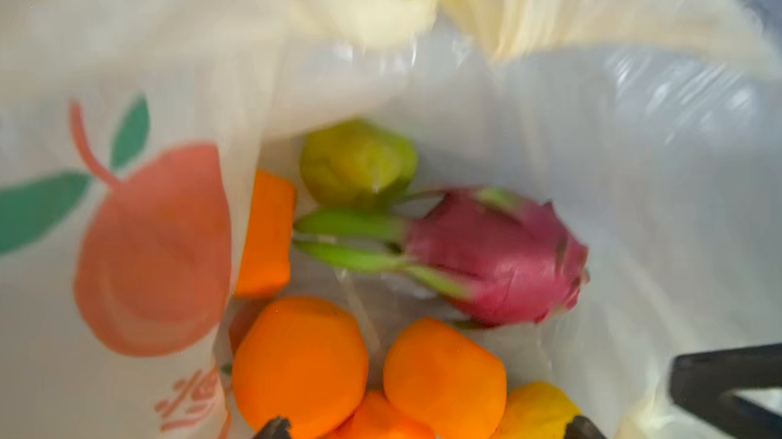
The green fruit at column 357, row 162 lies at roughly 24 cm from the camera.
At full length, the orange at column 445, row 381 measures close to 8 cm.
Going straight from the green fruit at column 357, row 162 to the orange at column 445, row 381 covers 13 cm.
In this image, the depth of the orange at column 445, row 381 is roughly 24 cm.
